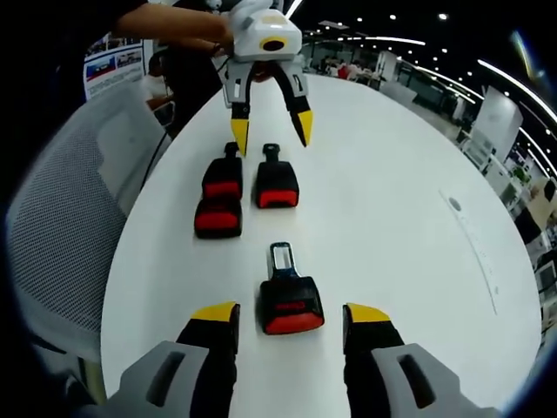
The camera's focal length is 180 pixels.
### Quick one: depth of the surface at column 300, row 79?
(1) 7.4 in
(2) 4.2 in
1

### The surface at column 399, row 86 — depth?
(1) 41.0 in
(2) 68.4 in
1

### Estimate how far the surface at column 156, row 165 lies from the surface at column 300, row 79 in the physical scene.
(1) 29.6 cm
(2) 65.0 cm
1

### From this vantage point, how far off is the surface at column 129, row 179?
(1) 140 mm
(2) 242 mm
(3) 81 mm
2

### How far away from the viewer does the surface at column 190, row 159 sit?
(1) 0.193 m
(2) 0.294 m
2

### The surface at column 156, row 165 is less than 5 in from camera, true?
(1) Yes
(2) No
2

